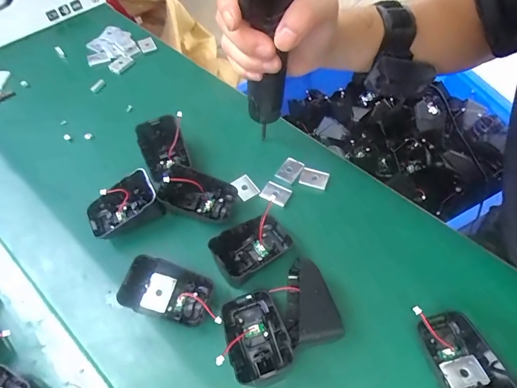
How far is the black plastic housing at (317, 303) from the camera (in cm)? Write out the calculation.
Edge pixels: (297, 257), (326, 342)
True size ≈ 7.2 cm
Size in the image = √((326 − 297)² + (342 − 257)²) = 90 px
Focal length ≈ 370 px
Depth = focal length × true size / size in the image = 370 × 7.2 / 90 = 29.6 cm
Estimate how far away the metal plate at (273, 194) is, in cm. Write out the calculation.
Edge pixels: (263, 188), (288, 199)
True size ≈ 2.8 cm
Size in the image = √((288 − 263)² + (199 − 188)²) = 27 px
Depth = focal length × true size / size in the image = 370 × 2.8 / 27 = 38.4 cm
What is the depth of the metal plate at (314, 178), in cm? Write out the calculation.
Edge pixels: (300, 174), (327, 182)
True size ≈ 3.0 cm
Size in the image = √((327 − 300)² + (182 − 174)²) = 28 px
Depth = focal length × true size / size in the image = 370 × 3.0 / 28 = 39.6 cm
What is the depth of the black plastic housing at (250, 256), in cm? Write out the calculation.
Edge pixels: (219, 269), (278, 223)
True size ≈ 6.8 cm
Size in the image = √((278 − 219)² + (269 − 223)²) = 75 px
Depth = focal length × true size / size in the image = 370 × 6.8 / 75 = 33.5 cm
